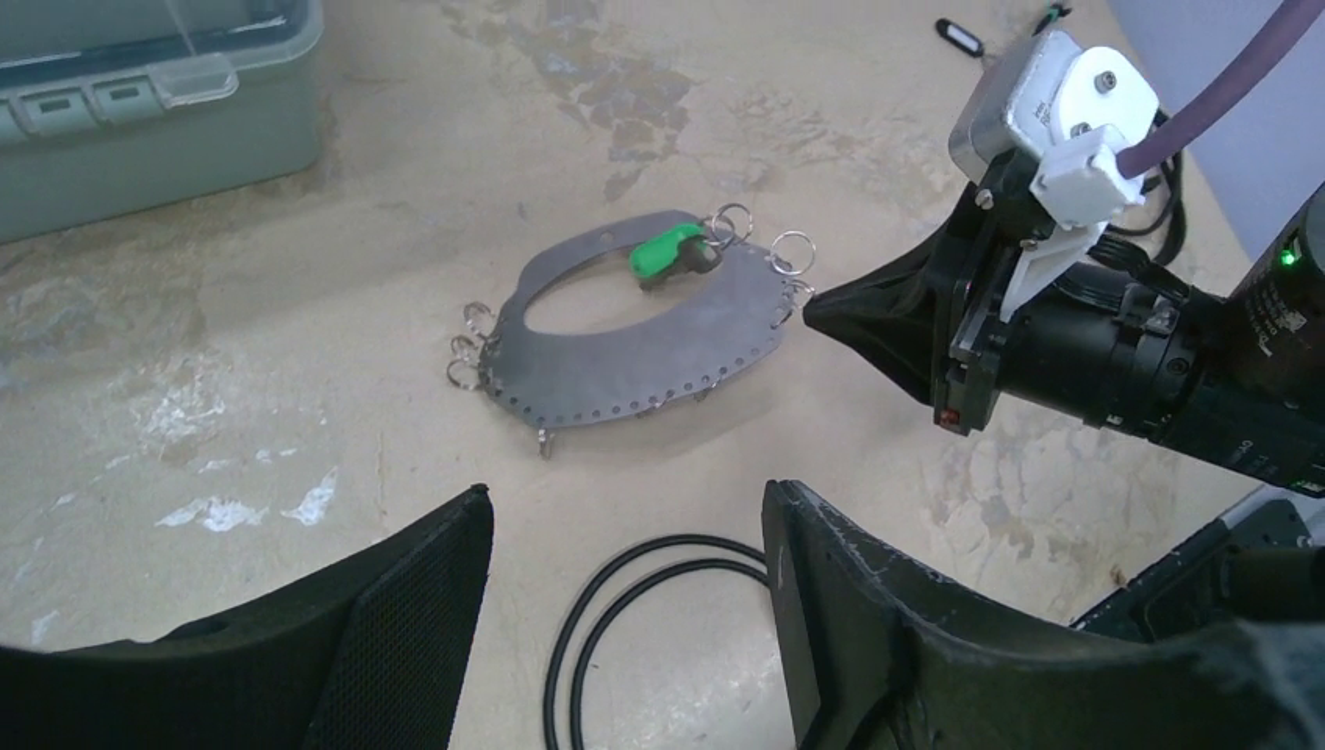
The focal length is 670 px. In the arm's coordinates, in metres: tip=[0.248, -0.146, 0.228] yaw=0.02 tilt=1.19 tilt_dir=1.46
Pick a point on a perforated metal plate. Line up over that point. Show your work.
Perforated metal plate: at (567, 382)
Where the gripper would land: (525, 556)
Error right in the image ≈ 0.015 m
Error up in the image ≈ 0.092 m
Image right, in the arm's axes = (cos(yaw), sin(yaw)) = (cos(0.02), sin(0.02)) = (1.000, 0.020)
Image up, in the arm's axes = (-sin(yaw), cos(yaw)) = (-0.020, 1.000)
Move = error right × image right + error up × image up = 0.015 × (1.000, 0.020) + 0.092 × (-0.020, 1.000) = (0.013, 0.092) m
Target = tip + move = (0.248, -0.146) + (0.013, 0.092) = (0.261, -0.054) m
Length of the move = √(0.013² + 0.092²) = 0.093 m
Lined up already (within 0.02 m)? 0.093 ≥ 0.02, so no
